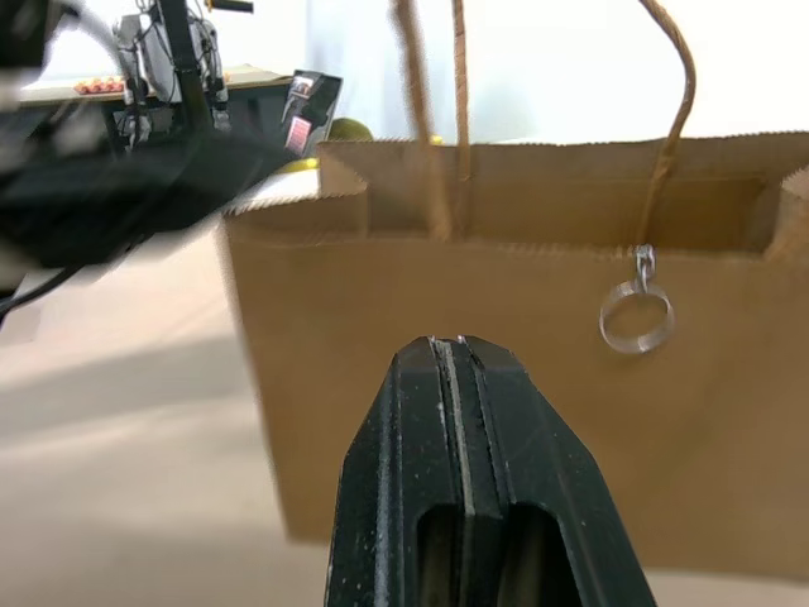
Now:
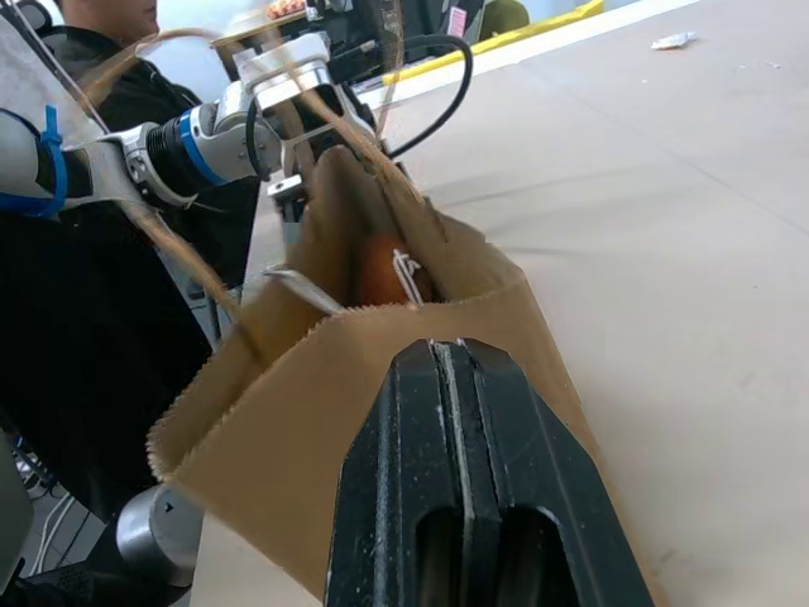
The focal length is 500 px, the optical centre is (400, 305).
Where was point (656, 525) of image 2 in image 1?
out of view
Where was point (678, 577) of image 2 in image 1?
out of view
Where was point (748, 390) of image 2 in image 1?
out of view
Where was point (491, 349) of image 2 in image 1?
on the gripper
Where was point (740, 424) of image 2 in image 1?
out of view
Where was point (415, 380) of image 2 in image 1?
on the gripper
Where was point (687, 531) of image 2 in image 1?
out of view
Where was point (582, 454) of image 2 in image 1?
on the gripper
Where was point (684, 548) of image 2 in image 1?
out of view
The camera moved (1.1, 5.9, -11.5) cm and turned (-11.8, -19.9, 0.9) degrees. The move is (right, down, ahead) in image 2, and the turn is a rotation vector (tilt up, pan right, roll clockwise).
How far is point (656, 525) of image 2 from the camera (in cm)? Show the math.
Same point in image 1: out of view, so can't triangulate
Depth ≈ 18.9 cm
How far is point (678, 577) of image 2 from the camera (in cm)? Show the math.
Same point in image 1: out of view, so can't triangulate
Depth ≈ 17.3 cm
